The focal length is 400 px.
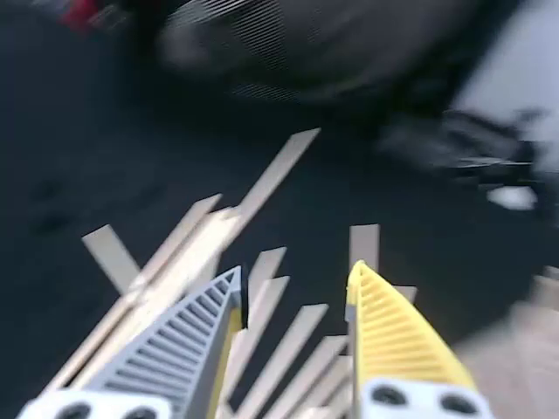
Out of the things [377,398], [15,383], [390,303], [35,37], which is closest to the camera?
[377,398]

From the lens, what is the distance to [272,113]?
417 mm

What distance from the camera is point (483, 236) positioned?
0.390m

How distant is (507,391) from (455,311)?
6.8 centimetres

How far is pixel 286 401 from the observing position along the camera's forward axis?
0.879ft

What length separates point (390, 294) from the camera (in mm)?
110

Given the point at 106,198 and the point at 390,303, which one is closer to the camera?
the point at 390,303

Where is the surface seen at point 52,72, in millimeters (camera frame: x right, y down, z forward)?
(-209, -127, 384)

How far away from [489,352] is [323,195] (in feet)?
0.613

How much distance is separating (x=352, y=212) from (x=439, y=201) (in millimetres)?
100

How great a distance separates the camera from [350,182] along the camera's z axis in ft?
1.271

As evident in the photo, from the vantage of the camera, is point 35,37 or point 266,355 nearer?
point 266,355

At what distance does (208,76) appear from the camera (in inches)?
16.80

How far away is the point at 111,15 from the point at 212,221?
0.887 ft

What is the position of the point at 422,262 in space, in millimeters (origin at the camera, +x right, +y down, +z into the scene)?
(136, 52, 356)

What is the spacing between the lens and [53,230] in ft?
0.984

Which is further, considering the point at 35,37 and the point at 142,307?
the point at 35,37

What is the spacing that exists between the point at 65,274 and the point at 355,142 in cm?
29.5

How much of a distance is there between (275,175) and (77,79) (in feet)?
0.698

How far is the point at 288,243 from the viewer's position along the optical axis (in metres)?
0.337

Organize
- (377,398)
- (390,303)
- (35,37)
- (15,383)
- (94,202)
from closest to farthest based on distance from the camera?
(377,398) → (390,303) → (15,383) → (94,202) → (35,37)

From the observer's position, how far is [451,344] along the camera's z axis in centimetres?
31.9

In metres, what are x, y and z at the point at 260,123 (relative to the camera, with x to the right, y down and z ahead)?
(-0.009, -0.083, 0.405)
